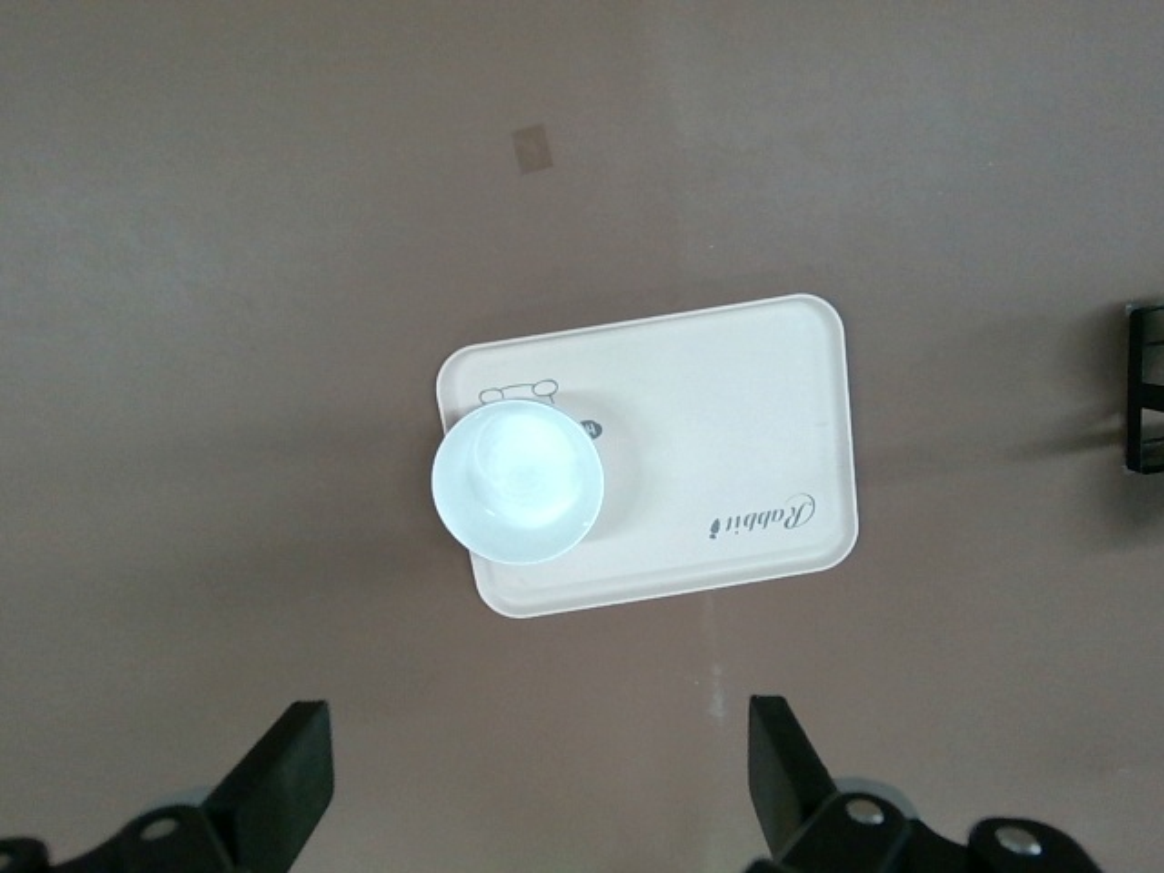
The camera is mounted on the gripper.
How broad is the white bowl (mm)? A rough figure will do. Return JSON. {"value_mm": 120}
